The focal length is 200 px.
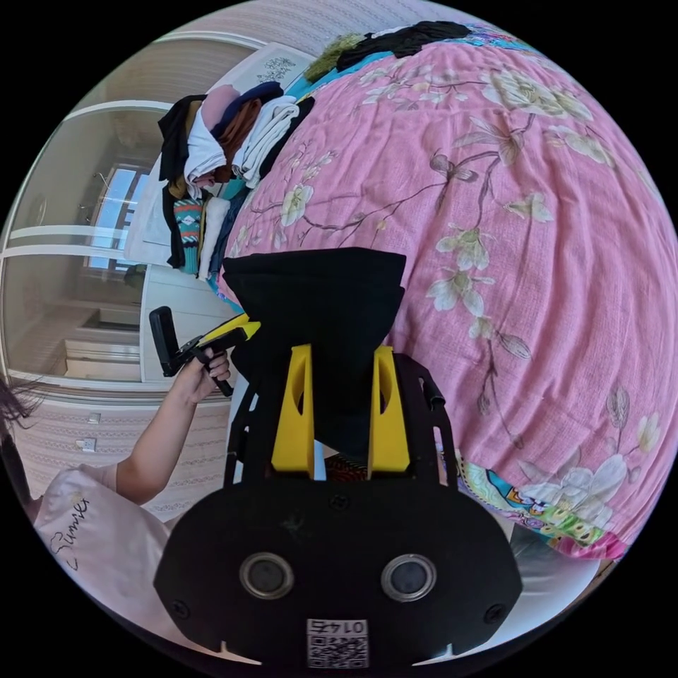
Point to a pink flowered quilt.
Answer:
(508, 232)

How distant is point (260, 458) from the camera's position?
5.9 centimetres

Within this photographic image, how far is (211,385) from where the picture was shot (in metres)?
0.300

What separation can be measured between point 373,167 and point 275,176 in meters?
0.380

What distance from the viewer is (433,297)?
13.9 cm

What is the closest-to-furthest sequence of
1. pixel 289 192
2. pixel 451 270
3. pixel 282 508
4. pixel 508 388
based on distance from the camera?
pixel 282 508
pixel 508 388
pixel 451 270
pixel 289 192

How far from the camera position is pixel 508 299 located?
102 mm

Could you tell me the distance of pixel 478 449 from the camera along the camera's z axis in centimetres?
11.4

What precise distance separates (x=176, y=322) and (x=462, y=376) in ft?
5.007

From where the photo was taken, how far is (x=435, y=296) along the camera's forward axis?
13.8 centimetres

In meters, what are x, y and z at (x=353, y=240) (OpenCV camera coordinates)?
(0.013, -0.113, 0.196)

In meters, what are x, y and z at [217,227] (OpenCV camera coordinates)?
(-0.469, -0.447, 0.591)

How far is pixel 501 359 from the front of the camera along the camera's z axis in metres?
0.105

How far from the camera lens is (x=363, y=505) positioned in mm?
43

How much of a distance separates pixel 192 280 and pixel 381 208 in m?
1.370

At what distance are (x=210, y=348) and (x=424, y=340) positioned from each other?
0.917 feet

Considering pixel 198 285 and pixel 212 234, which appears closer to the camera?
pixel 212 234

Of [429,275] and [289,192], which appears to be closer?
[429,275]
